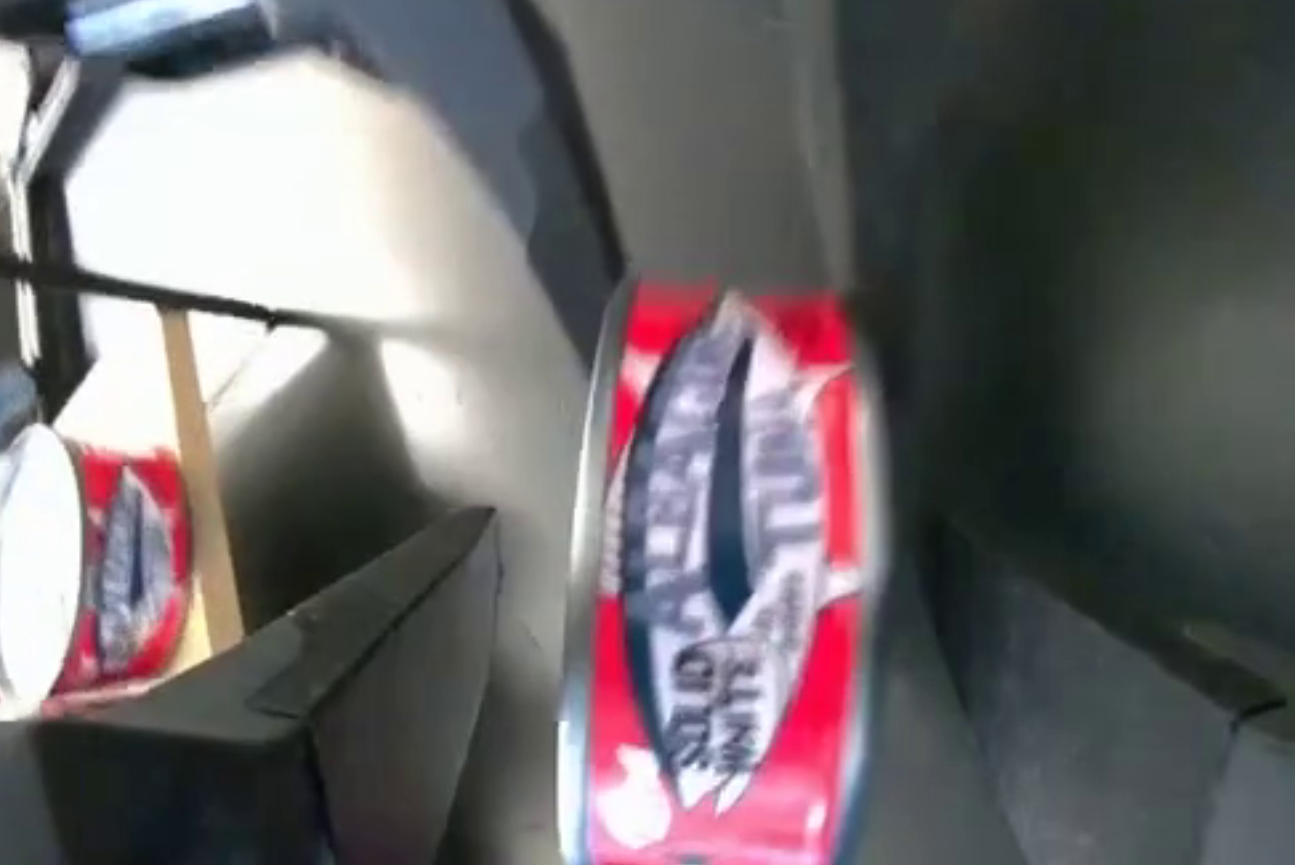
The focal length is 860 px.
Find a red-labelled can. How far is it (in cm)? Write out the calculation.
Position in the image: (86, 528)
Opposite edges: (83, 446), (93, 688)
Apparent size = sqrt((93 - 83)**2 + (688 - 446)**2) = 242 px
Physical size ~ 7.2 cm
Depth = focal length * physical size / apparent size = 860 * 7.2 / 242 = 25.6 cm
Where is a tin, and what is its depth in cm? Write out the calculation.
Position in the image: (729, 509)
Opposite edges: (572, 574), (880, 594)
Apparent size = sqrt((880 - 572)**2 + (594 - 574)**2) = 309 px
Physical size ~ 3.3 cm
Depth = focal length * physical size / apparent size = 860 * 3.3 / 309 = 9.2 cm
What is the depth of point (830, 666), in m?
0.09
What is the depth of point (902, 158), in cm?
10.6
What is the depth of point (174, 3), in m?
0.12
